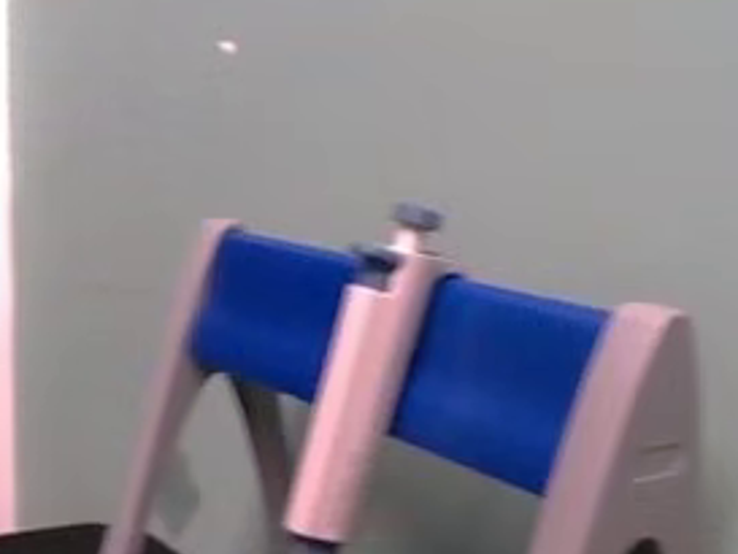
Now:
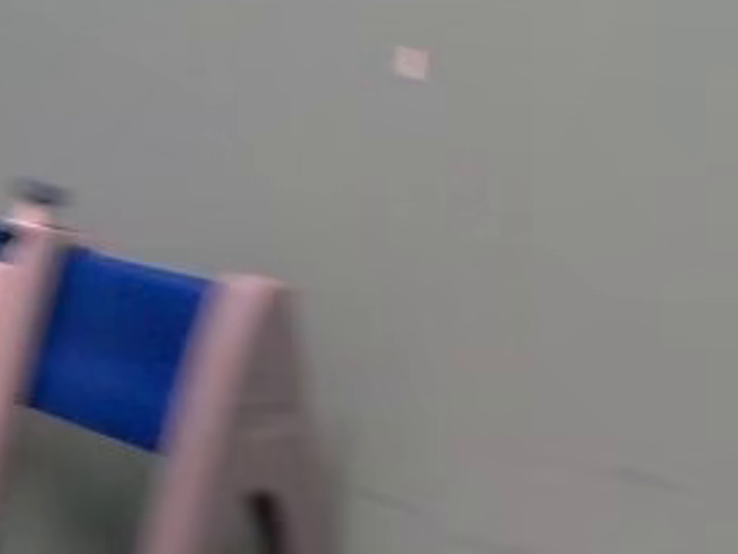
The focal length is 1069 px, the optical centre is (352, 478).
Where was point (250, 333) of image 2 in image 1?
[647, 366]
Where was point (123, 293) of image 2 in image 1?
[499, 321]
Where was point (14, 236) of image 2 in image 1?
[392, 263]
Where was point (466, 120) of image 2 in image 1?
out of view
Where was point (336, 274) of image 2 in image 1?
[726, 299]
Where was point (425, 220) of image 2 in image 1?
out of view
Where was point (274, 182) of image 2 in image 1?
[656, 200]
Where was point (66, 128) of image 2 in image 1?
[427, 152]
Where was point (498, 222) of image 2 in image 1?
out of view
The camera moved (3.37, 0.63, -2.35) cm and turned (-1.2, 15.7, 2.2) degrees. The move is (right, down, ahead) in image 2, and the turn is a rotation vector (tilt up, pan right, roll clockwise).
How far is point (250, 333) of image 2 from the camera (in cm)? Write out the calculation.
In image 1: (647, 366)
Lens distortion: small
Corrected for the turn = (647, 366) rotated by (1.2, -15.7, -2.2) degrees = (343, 342)
Parallax in x = 343 − 250 = 93 px
Pixels from centre = 343 − 352 = -9 px
Depth = (focal length × move right − pixels from centre × move ahead) ÷ parallax = (1069 × 3.37 − (-9) × (-2.35)) ÷ 93 = (3602.53 − 21.15) ÷ 93 = 3581.38 ÷ 93 = 38.5 cm
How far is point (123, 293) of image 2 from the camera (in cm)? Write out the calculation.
In image 1: (499, 321)
Lens distortion: small
Corrected for the turn = (499, 321) rotated by (1.2, -15.7, -2.2) degrees = (198, 298)
Parallax in x = 198 − 123 = 75 px
Pixels from centre = 198 − 352 = -154 px
Depth = (focal length × move right − pixels from centre × move ahead) ÷ parallax = (1069 × 3.37 − (-154) × (-2.35)) ÷ 75 = (3602.53 − 361.9) ÷ 75 = 3240.63 ÷ 75 = 43.2 cm
